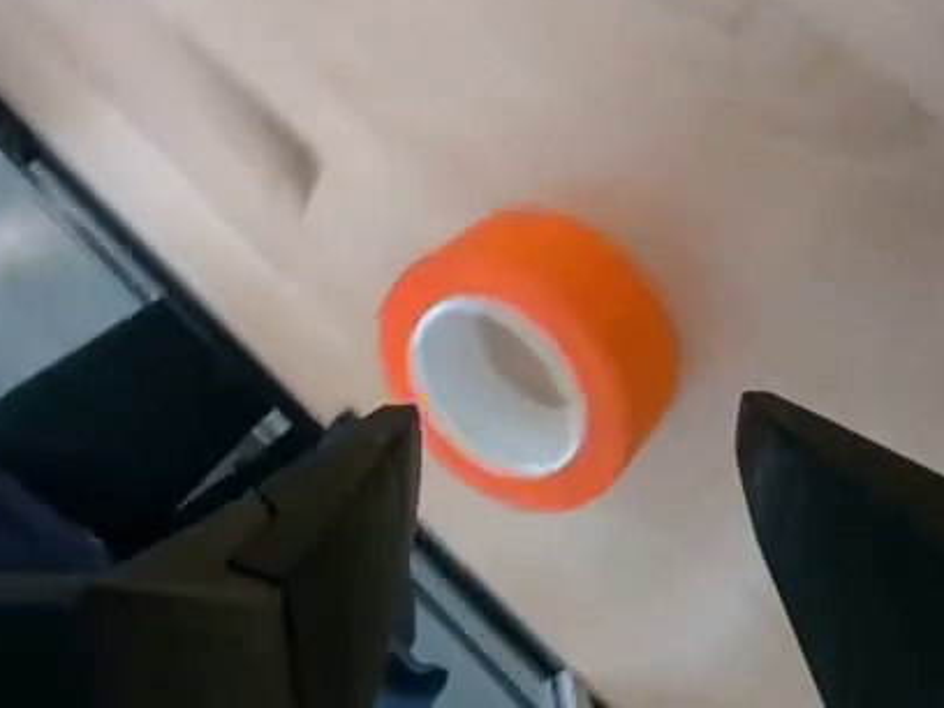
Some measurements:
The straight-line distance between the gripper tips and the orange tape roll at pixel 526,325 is 3.8 cm.
